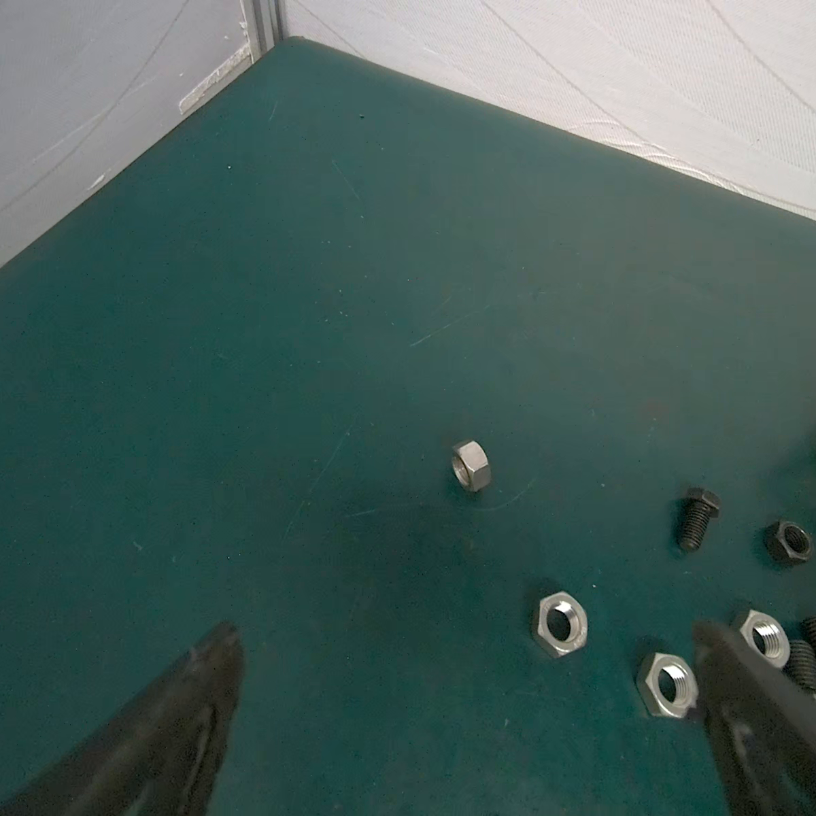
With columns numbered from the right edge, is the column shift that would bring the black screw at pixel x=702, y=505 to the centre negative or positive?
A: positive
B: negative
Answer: A: positive
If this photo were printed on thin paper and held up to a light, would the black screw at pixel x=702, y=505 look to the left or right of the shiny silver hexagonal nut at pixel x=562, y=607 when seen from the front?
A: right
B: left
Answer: A: right
